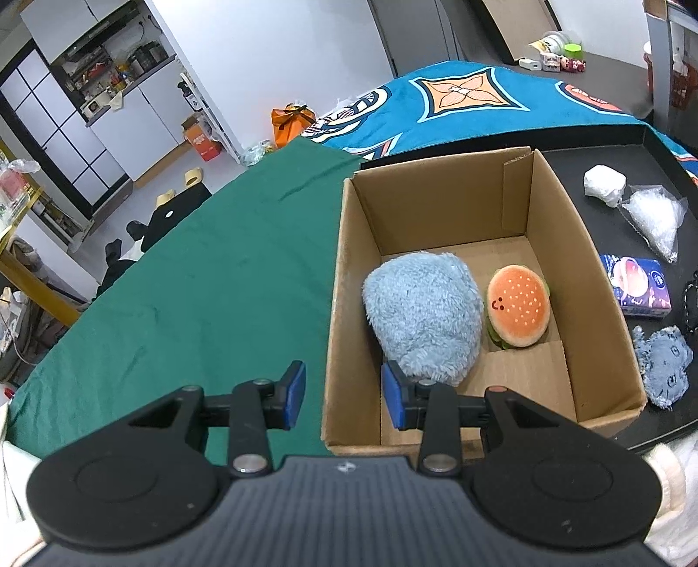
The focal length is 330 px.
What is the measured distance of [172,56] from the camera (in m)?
1.62

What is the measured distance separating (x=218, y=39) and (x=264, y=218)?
1.12 m

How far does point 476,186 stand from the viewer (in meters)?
0.22

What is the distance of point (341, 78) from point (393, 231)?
1.41 meters

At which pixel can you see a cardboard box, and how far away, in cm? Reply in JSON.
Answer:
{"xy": [585, 262], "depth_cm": 14.3}

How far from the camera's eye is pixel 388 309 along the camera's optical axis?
0.18m

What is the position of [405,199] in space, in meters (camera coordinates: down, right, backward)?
(-0.070, 0.047, -0.240)

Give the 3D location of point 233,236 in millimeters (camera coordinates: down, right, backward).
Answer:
(-76, -156, -431)

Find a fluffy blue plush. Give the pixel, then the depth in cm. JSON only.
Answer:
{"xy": [423, 314], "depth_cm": 17.2}

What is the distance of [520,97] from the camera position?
39.3cm

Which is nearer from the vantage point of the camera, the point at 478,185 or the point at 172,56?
the point at 478,185

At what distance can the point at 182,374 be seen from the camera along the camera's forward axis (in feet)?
1.06

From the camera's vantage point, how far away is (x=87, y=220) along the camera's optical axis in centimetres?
222.4

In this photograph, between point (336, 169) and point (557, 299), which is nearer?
point (557, 299)

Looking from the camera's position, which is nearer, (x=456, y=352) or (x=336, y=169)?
(x=456, y=352)

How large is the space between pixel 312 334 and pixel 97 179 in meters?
3.07

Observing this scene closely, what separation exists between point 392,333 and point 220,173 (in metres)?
1.69

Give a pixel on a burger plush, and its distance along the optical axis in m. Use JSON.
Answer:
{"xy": [517, 312], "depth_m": 0.193}

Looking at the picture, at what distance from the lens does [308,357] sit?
0.28 metres

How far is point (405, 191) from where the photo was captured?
235mm

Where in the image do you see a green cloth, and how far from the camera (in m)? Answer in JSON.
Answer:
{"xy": [196, 279], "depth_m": 0.407}
